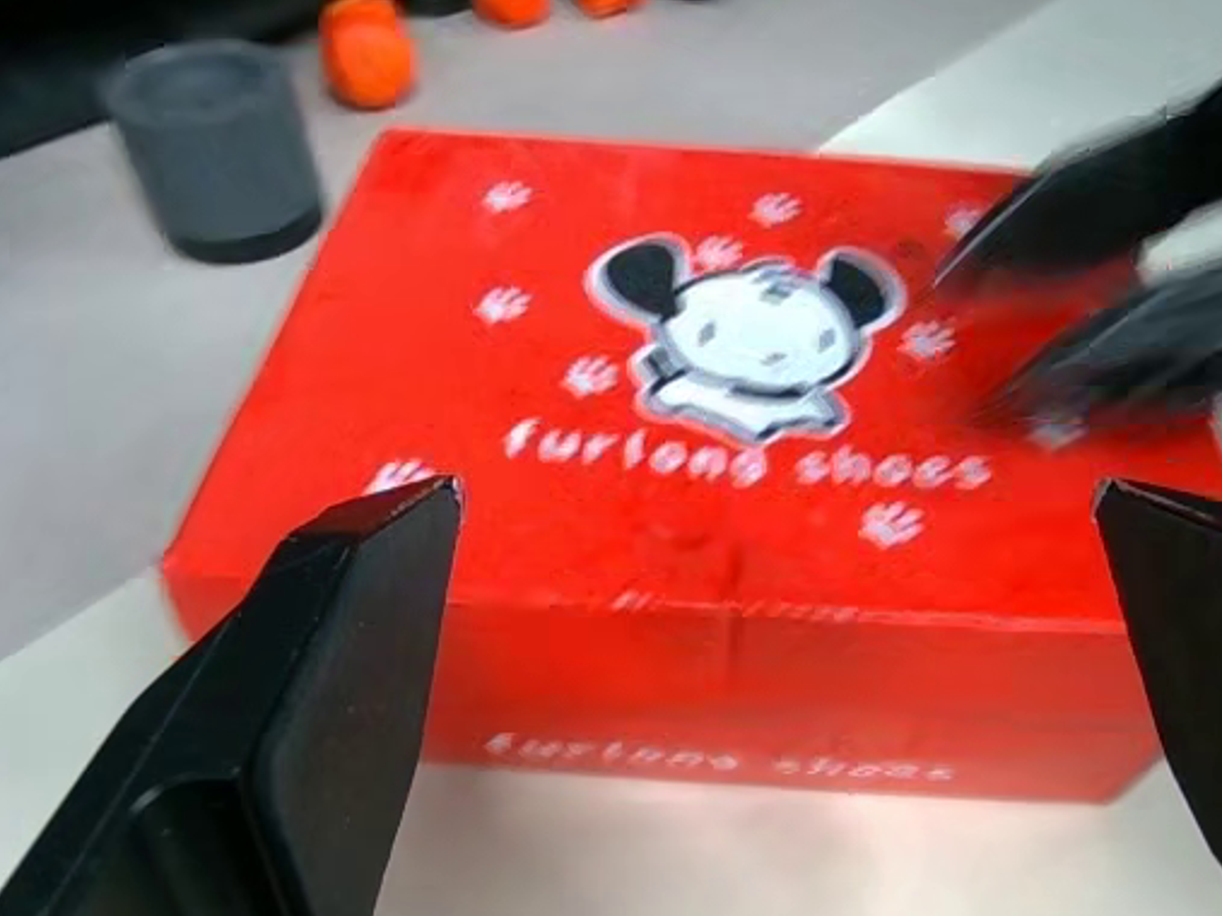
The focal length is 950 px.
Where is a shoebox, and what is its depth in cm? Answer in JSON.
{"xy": [755, 560], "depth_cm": 17.7}
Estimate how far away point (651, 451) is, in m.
0.194
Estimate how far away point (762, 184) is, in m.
0.257
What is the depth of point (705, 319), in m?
0.221
